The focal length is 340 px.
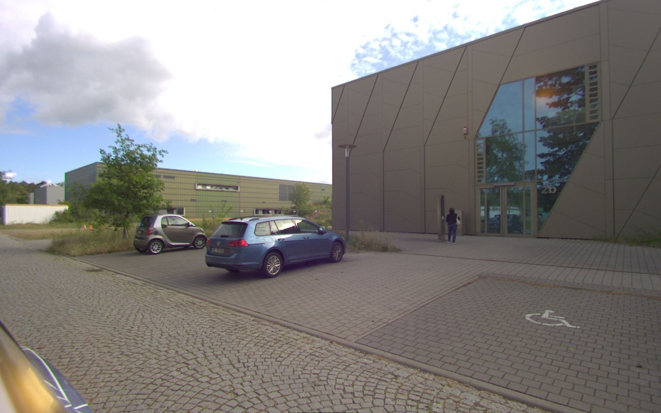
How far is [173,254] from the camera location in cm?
1360

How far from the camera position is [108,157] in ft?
52.8

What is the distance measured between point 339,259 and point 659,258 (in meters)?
8.86

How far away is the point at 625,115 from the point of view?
45.4 ft

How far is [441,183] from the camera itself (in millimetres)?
18848

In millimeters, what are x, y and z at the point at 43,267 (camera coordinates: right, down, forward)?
(-8709, 1884, 10623)

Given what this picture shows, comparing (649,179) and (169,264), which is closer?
(169,264)

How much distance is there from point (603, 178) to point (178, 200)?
230ft

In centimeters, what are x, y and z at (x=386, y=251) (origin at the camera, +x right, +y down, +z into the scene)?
(221, 161, 1246)

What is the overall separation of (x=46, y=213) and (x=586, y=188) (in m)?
54.7

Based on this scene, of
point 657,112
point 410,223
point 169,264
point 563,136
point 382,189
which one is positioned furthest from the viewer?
point 563,136

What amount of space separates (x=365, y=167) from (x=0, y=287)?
1815 centimetres

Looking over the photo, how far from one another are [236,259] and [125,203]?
35.5 ft

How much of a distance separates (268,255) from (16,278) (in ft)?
20.2

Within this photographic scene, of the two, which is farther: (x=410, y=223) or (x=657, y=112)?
(x=410, y=223)

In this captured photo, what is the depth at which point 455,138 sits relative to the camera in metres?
18.4

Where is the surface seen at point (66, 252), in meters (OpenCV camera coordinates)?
(-10.64, 1.87, 14.10)

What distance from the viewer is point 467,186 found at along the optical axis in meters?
17.9

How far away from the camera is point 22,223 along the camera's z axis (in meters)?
41.8

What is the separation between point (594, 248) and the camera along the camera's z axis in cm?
1170

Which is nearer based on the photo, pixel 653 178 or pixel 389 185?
pixel 653 178

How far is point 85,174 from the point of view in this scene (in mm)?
64278

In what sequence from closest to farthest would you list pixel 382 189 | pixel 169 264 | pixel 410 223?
pixel 169 264
pixel 410 223
pixel 382 189
